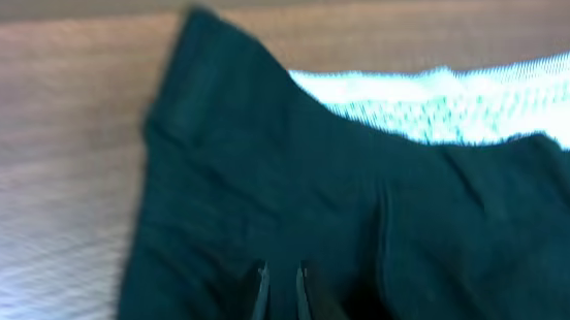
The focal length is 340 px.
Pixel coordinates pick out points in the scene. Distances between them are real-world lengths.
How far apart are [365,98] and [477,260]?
0.108 meters

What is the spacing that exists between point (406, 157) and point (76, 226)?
167 millimetres

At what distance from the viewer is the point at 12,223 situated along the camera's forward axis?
142 mm

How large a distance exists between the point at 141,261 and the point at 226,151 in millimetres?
65

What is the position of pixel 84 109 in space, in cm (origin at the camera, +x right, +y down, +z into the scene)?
(-10.5, -2.6, 17.4)

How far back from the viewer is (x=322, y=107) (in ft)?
0.644

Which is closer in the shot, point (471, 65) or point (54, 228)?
point (54, 228)

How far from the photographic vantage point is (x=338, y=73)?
21.5cm

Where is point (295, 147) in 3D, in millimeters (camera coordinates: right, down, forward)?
(6, -7, 179)

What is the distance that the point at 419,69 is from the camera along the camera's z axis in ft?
0.751

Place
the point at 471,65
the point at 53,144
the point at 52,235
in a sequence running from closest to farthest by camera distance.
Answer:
1. the point at 52,235
2. the point at 53,144
3. the point at 471,65

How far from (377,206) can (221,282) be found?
0.086 m

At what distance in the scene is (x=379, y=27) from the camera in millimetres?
245

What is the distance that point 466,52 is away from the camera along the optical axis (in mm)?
247

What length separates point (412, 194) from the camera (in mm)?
180

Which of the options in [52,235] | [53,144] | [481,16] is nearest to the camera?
[52,235]

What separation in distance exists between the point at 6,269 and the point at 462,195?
0.711 feet

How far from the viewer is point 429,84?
22.3 centimetres

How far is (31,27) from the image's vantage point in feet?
0.645

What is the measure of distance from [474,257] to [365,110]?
9.8 centimetres

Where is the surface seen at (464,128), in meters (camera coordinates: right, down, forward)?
(0.113, -0.020, 0.209)

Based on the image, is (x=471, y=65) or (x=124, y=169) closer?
(x=124, y=169)

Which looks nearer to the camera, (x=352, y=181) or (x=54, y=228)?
(x=54, y=228)
